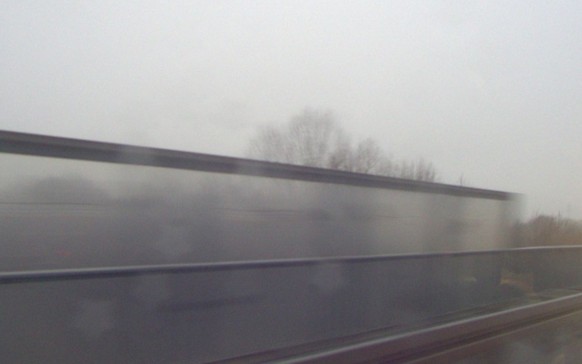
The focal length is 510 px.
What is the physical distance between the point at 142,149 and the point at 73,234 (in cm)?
78

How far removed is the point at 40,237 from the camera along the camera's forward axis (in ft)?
10.4

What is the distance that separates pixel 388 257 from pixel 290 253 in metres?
1.45

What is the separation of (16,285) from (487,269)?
19.8 feet

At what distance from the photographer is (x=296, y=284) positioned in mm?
4614

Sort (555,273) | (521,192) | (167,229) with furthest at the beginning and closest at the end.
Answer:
1. (555,273)
2. (521,192)
3. (167,229)

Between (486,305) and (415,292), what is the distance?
6.13ft

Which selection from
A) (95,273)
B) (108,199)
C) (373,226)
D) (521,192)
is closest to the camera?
(95,273)

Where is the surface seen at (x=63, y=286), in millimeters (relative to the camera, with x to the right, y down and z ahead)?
(-1430, 630, 3131)

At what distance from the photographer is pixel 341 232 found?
5153 mm

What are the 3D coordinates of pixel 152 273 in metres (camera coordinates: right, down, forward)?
(-0.98, 0.62, 3.56)

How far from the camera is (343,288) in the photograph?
16.4 feet

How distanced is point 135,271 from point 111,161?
77 cm

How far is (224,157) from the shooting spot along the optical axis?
14.0 feet

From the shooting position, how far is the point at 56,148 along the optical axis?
10.8ft

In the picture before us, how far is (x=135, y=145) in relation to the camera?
371cm

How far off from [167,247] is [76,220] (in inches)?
27.2

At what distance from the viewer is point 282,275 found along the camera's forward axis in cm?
429

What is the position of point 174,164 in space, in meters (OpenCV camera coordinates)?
(-0.87, -0.13, 3.81)

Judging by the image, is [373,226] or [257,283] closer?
[257,283]

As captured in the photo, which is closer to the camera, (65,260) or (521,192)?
(65,260)

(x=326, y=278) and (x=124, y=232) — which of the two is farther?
(x=326, y=278)

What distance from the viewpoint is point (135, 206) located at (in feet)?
12.0
